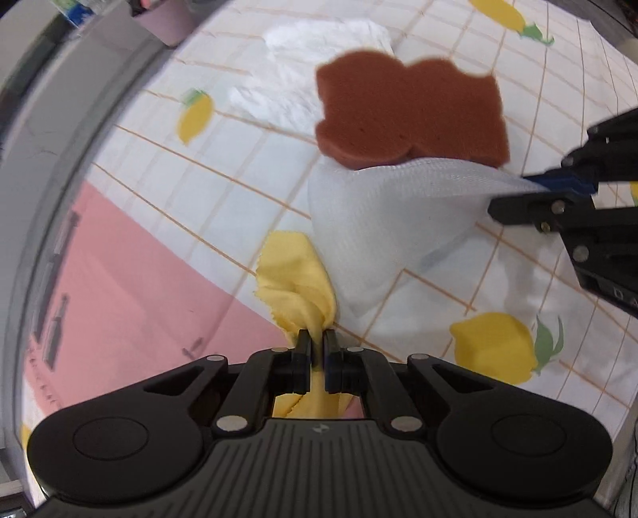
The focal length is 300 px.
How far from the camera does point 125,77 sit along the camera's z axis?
2.883 feet

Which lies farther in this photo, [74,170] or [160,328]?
[74,170]

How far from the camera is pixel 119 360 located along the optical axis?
6.87 inches

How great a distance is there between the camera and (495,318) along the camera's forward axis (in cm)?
13.2

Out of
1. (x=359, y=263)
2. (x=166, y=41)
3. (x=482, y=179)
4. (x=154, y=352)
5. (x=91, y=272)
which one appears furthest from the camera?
(x=166, y=41)

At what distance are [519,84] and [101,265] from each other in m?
0.346

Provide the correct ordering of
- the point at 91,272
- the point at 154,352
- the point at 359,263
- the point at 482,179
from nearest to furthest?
the point at 482,179
the point at 359,263
the point at 154,352
the point at 91,272

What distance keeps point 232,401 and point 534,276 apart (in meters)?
0.154

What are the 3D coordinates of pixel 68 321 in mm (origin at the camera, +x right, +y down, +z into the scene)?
(-227, 51, 193)

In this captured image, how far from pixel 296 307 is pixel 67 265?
0.234m

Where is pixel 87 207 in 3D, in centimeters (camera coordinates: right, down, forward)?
(-21.5, -5.4, 20.8)

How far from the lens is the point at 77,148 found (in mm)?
868

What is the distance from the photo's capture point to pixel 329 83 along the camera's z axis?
0.406ft

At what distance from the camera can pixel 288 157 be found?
0.555 feet

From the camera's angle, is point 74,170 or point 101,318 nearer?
point 101,318

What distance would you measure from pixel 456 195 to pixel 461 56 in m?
0.131

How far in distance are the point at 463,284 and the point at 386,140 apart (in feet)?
0.263

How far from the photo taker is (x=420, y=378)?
0.080 meters

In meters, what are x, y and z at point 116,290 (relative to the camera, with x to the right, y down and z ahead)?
(-0.152, 0.019, 0.184)

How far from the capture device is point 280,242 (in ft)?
0.507

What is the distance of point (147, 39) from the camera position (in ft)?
2.926

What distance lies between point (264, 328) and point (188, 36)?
1.255 metres

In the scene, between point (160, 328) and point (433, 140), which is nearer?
point (433, 140)
